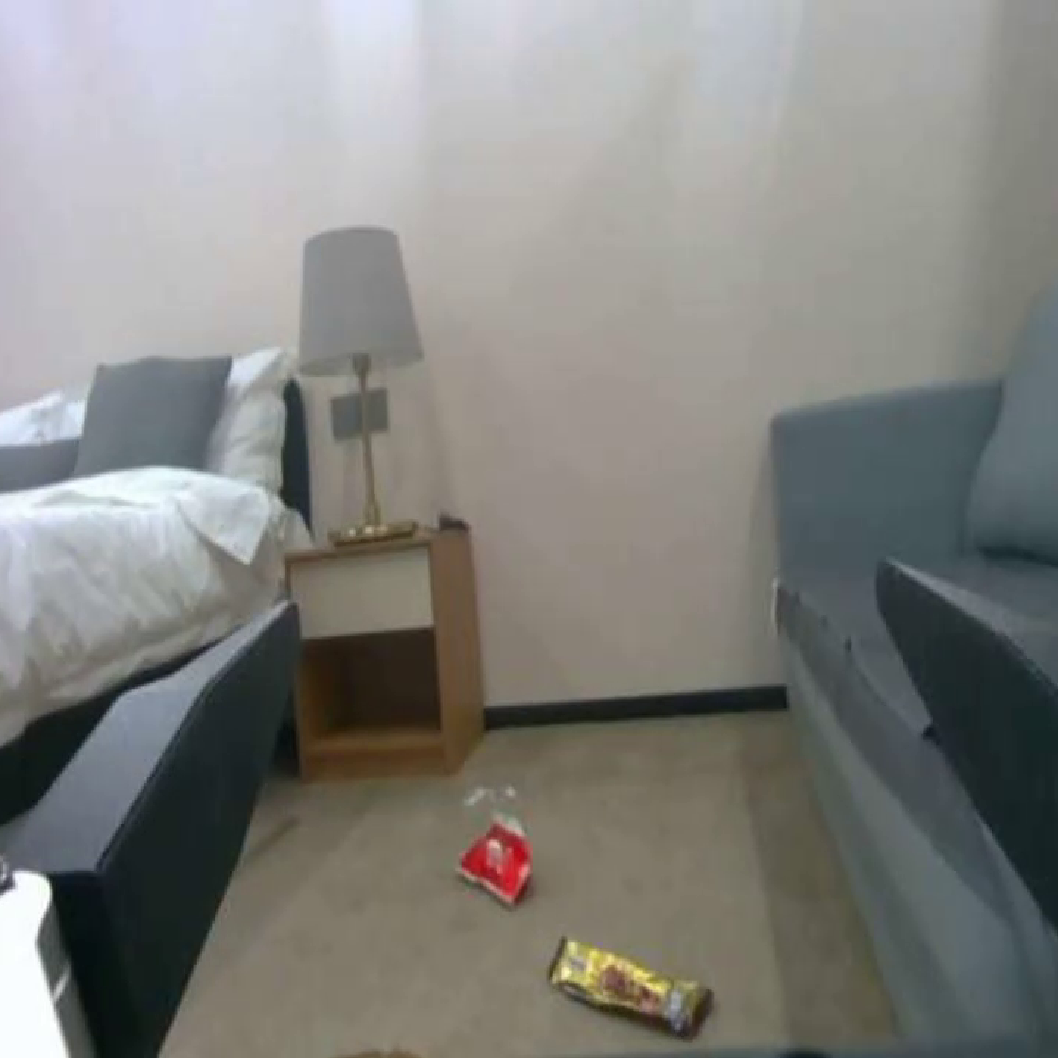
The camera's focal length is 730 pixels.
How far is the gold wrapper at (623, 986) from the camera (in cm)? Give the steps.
True size ~ 20.8 cm
Opposite edges: (552, 961), (707, 1016)
Size in the image = sqrt((707 - 552)**2 + (1016 - 961)**2) = 164 px
Depth = focal length * true size / size in the image = 730 * 20.8 / 164 = 92.6 cm
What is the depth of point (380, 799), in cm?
166.7
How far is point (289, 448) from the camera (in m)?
2.086
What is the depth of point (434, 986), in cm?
98.1
